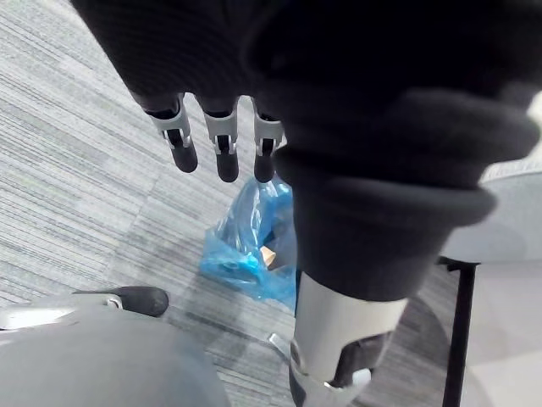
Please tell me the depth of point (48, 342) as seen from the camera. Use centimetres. 17.5 cm
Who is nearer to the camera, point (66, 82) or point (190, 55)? point (190, 55)
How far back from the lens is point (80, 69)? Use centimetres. 52.2 cm
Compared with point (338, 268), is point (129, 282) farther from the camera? yes
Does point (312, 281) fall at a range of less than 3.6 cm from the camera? no
